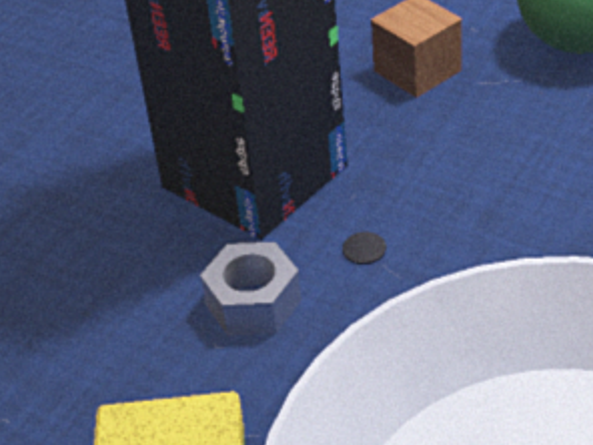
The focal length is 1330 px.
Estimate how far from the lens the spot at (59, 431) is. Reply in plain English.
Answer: Its depth is about 575 mm.
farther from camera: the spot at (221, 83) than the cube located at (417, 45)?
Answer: Nope
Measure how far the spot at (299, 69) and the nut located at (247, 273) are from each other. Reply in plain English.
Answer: Around 99 mm.
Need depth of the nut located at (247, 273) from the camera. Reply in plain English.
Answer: Roughly 623 mm from the viewpoint.
